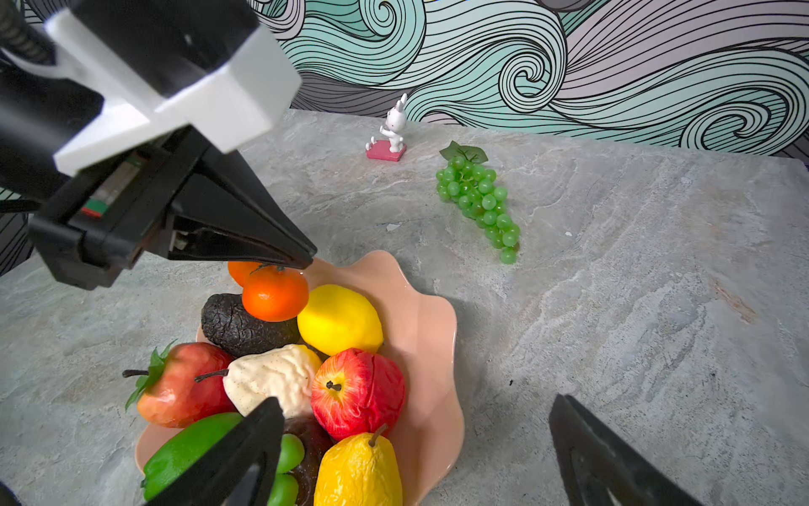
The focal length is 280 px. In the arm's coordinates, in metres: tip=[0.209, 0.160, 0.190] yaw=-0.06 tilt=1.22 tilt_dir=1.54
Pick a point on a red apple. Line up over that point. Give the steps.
Red apple: at (358, 390)
Spot straight below the gripper: (430, 470)
Gap right in the image ≈ -0.050 m
Gap up in the image ≈ 0.043 m
Image right, in the arm's axes = (cos(yaw), sin(yaw)) = (cos(-0.06), sin(-0.06)) = (0.998, -0.060)
Image up, in the arm's axes = (-sin(yaw), cos(yaw)) = (0.060, 0.998)
Move = gap right × image right + gap up × image up = -0.050 × (0.998, -0.060) + 0.043 × (0.060, 0.998) = (-0.047, 0.046) m
Target = tip + move = (0.209, 0.160) + (-0.047, 0.046) = (0.162, 0.206) m
Distance to move = √((-0.047)² + 0.046²) = 0.066 m
Lined up before moving (within 0.02 m)? 0.066 ≥ 0.02, so no
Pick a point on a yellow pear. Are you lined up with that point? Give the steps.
Yellow pear: at (358, 473)
Spot straight below the gripper: (430, 470)
Gap right in the image ≈ -0.040 m
Gap up in the image ≈ -0.005 m
Image right, in the arm's axes = (cos(yaw), sin(yaw)) = (cos(-0.06), sin(-0.06)) = (0.998, -0.060)
Image up, in the arm's axes = (-sin(yaw), cos(yaw)) = (0.060, 0.998)
Move = gap right × image right + gap up × image up = -0.040 × (0.998, -0.060) + (-0.005) × (0.060, 0.998) = (-0.040, -0.003) m
Target = tip + move = (0.209, 0.160) + (-0.040, -0.003) = (0.169, 0.157) m
Distance to move = √((-0.040)² + (-0.003)²) = 0.040 m
Lined up (within 0.02 m)? 0.040 ≥ 0.02, so no
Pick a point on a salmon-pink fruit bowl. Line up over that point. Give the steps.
Salmon-pink fruit bowl: at (429, 333)
Spot straight below the gripper: (430, 470)
Gap right in the image ≈ 0.003 m
Gap up in the image ≈ 0.099 m
Image right, in the arm's axes = (cos(yaw), sin(yaw)) = (cos(-0.06), sin(-0.06)) = (0.998, -0.060)
Image up, in the arm's axes = (-sin(yaw), cos(yaw)) = (0.060, 0.998)
Move = gap right × image right + gap up × image up = 0.003 × (0.998, -0.060) + 0.099 × (0.060, 0.998) = (0.009, 0.099) m
Target = tip + move = (0.209, 0.160) + (0.009, 0.099) = (0.218, 0.259) m
Distance to move = √(0.009² + 0.099²) = 0.099 m
Lined up before moving (within 0.02 m)? 0.099 ≥ 0.02, so no
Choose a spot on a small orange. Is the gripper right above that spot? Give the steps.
Small orange: at (275, 293)
Spot straight below the gripper: (430, 470)
Gap right in the image ≈ -0.095 m
Gap up in the image ≈ 0.080 m
Image right, in the arm's axes = (cos(yaw), sin(yaw)) = (cos(-0.06), sin(-0.06)) = (0.998, -0.060)
Image up, in the arm's axes = (-sin(yaw), cos(yaw)) = (0.060, 0.998)
Move = gap right × image right + gap up × image up = -0.095 × (0.998, -0.060) + 0.080 × (0.060, 0.998) = (-0.090, 0.086) m
Target = tip + move = (0.209, 0.160) + (-0.090, 0.086) = (0.119, 0.246) m
Distance to move = √((-0.090)² + 0.086²) = 0.124 m
Lined up (within 0.02 m)? 0.124 ≥ 0.02, so no
